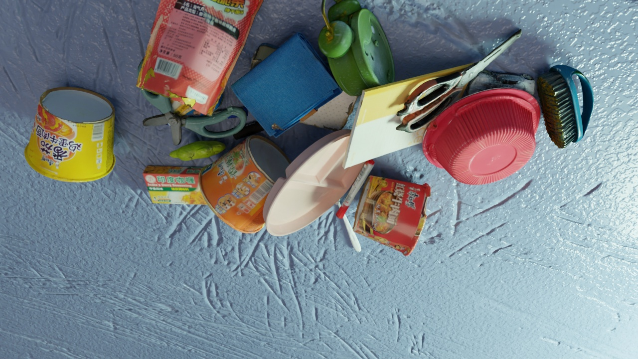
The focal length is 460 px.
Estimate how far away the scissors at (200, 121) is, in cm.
69.9
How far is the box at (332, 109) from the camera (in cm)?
71.3
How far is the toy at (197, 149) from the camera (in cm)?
79.0
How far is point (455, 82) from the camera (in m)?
0.646
